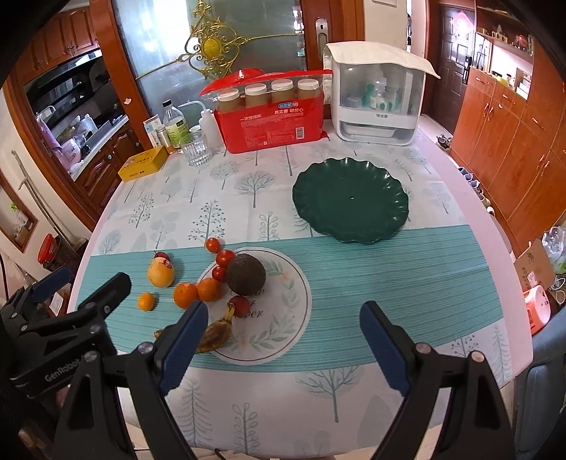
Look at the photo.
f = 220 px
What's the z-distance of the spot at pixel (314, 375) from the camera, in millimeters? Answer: Approximately 262 millimeters.
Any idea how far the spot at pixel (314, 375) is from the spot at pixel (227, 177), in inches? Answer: My estimate is 18.8 inches.
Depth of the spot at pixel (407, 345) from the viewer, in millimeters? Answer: I'd say 74 millimeters.
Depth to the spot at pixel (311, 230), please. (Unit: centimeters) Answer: The spot at pixel (311, 230) sits about 40.2 centimeters away.
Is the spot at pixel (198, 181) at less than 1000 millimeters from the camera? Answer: yes
